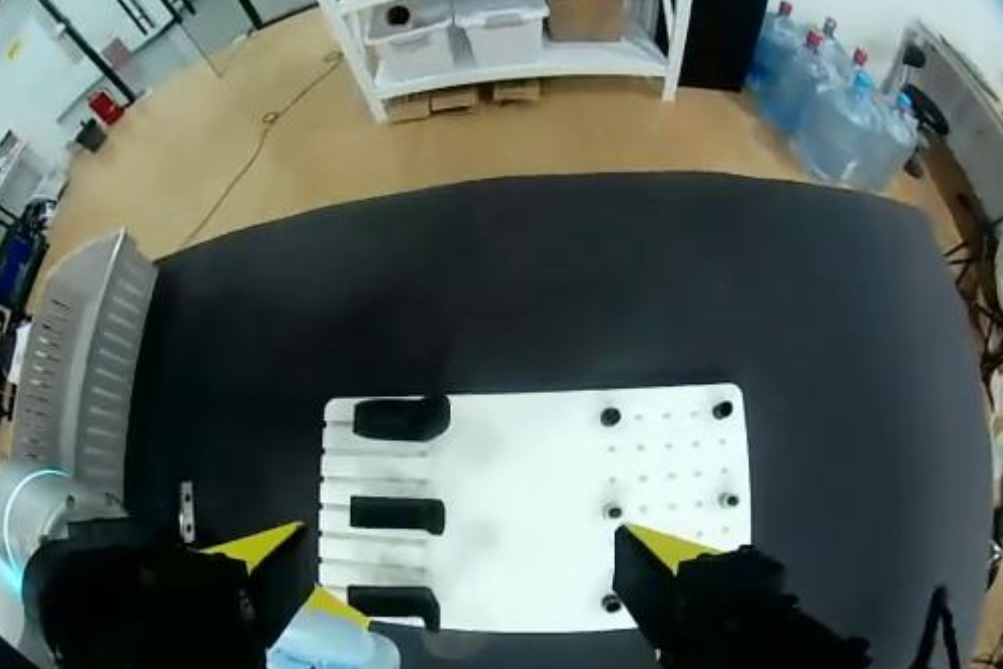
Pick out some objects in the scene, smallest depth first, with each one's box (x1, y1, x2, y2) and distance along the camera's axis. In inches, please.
black peg: [348, 497, 446, 537], 9.3 in
black peg: [352, 397, 450, 443], 9.8 in
white pegboard: [318, 385, 753, 633], 10.2 in
white metal shelf: [374, 30, 667, 100], 44.9 in

